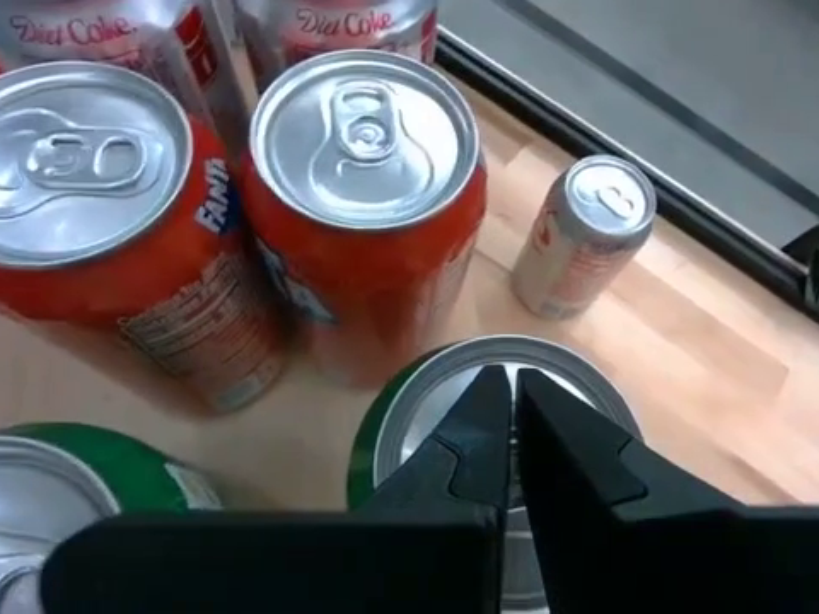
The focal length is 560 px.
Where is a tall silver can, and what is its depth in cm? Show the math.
Position in the image: (292, 28)
Edges: (246, 46), (434, 46)
Apparent span = 434 - 246 = 188 px
Actual span ≈ 5.7 cm
Depth = focal length · actual span / apparent span = 560 · 5.7 / 188 = 17.0 cm
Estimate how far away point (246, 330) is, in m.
0.174
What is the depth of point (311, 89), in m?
0.134
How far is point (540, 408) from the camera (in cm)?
8.5
